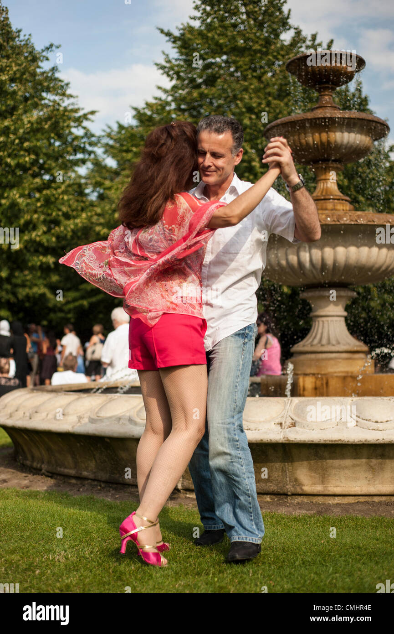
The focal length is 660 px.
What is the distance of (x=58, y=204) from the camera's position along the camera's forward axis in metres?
23.2

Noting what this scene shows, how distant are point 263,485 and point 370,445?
801 mm

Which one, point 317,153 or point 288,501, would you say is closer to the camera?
point 288,501

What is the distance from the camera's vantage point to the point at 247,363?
3148mm

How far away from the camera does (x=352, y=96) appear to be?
14875mm

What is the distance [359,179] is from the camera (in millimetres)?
17172

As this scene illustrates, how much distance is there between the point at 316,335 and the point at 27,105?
19.4 m

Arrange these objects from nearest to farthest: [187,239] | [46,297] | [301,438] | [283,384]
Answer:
[187,239], [301,438], [283,384], [46,297]

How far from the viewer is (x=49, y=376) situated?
49.8 feet

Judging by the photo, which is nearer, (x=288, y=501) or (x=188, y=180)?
(x=188, y=180)

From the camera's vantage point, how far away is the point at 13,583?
282 centimetres

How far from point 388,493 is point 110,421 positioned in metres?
2.05

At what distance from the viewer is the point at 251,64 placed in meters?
21.7

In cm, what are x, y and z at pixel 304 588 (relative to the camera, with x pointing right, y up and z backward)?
(45, -113, -273)

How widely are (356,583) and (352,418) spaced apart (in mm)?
1701

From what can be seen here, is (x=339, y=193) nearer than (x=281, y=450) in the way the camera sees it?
No

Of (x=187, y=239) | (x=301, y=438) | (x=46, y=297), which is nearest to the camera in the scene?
(x=187, y=239)

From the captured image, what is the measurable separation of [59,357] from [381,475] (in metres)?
17.7

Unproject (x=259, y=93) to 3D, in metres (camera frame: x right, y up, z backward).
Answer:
(1.89, 6.77, -19.86)

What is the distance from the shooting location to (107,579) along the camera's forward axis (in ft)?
9.25

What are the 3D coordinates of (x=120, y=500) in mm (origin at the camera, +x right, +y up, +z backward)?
(-558, -1325, -4746)

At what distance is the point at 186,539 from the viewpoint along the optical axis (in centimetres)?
348

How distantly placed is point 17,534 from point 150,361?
1.36 meters
